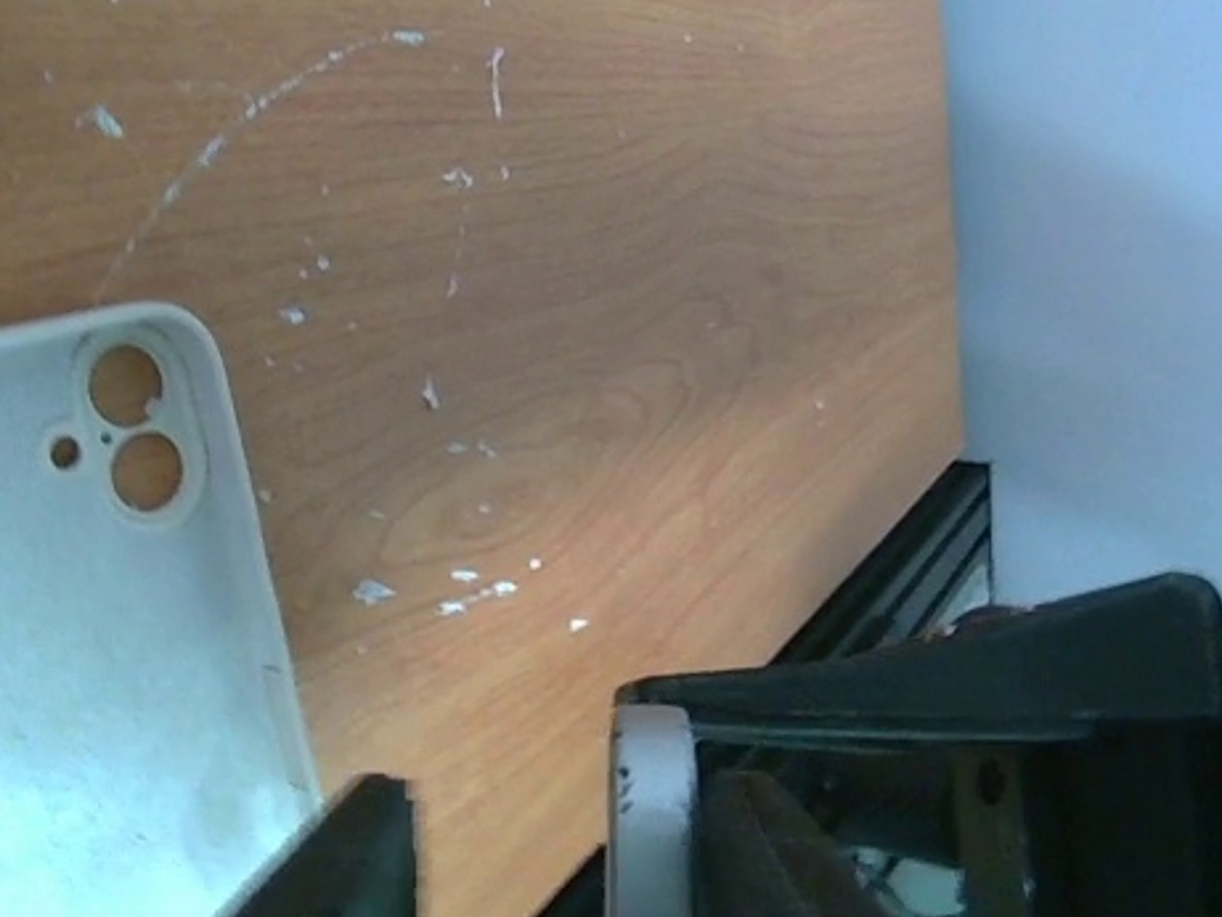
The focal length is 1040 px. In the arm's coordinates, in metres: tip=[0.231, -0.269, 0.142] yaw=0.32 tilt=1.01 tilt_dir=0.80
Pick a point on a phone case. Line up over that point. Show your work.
Phone case: pixel (62, 637)
Going straight down, the gripper lands at: (560, 836)
Offset right in the image ~ 0.025 m, ignoring height (the point only appears left of the landing spot because of the viewpoint)
Offset up in the image ~ -0.001 m
Image right, in the arm's axes = (cos(yaw), sin(yaw)) = (cos(0.32), sin(0.32)) = (0.949, 0.315)
Image up, in the arm's axes = (-sin(yaw), cos(yaw)) = (-0.315, 0.949)
Move = offset right * image right + offset up * image up = 0.025 * (0.949, 0.315) + (-0.001) * (-0.315, 0.949) = (0.024, 0.007) m
Goal = tip + move = (0.231, -0.269) + (0.024, 0.007) = (0.255, -0.262) m
Distance to move = sqrt(0.024**2 + 0.007**2) = 0.025 m
Lined up to begin with (within 0.02 m)? 0.025 >= 0.02, so no
